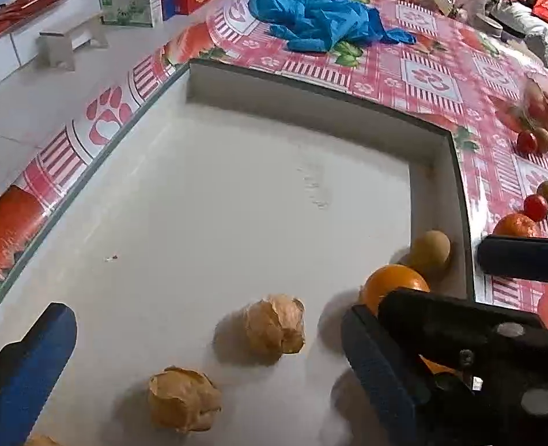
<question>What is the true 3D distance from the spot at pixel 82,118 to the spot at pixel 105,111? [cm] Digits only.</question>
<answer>2.2</answer>
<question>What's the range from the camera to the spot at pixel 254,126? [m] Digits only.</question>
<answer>0.254</answer>
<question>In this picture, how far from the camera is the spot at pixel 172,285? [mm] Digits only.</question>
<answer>171</answer>
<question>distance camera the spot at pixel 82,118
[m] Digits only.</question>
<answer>0.190</answer>
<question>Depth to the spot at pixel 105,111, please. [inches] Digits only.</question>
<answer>8.2</answer>
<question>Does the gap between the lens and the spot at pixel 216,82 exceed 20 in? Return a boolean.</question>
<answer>False</answer>
